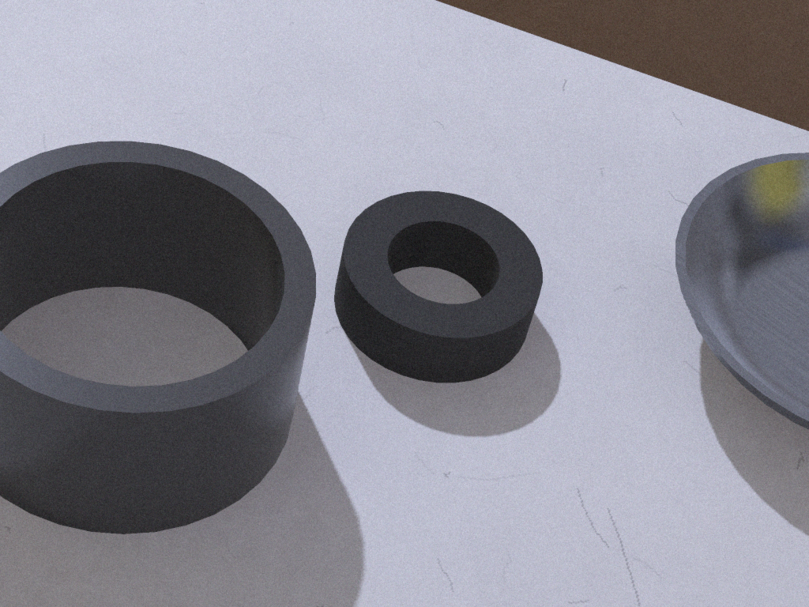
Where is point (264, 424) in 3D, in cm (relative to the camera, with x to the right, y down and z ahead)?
(-3.5, 3.0, 45.6)

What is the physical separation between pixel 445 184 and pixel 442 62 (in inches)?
2.30

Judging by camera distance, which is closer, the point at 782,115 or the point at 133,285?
the point at 133,285

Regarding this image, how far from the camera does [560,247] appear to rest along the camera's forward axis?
55.5 centimetres

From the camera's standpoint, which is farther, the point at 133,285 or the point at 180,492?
the point at 133,285

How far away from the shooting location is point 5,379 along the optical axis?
427mm

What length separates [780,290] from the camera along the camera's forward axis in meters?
0.552

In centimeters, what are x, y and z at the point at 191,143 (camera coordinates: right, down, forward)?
(-6.5, -4.9, 55.9)

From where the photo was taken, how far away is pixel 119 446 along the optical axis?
433 mm

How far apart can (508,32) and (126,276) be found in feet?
0.585

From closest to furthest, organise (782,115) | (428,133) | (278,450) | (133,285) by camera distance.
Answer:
1. (278,450)
2. (133,285)
3. (428,133)
4. (782,115)

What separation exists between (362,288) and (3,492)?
112 mm

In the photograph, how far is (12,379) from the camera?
1.396 feet

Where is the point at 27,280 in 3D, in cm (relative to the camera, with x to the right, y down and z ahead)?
(-10.1, -0.6, 49.5)

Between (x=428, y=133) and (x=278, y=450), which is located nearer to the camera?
(x=278, y=450)

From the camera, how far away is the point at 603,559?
0.478 metres

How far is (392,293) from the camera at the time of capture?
19.84 inches

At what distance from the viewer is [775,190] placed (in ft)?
1.845

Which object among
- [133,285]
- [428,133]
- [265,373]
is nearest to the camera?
[265,373]

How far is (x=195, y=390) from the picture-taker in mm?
432

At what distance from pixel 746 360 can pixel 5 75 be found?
240 millimetres

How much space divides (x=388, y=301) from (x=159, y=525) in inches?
3.54

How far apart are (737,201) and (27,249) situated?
0.212 m
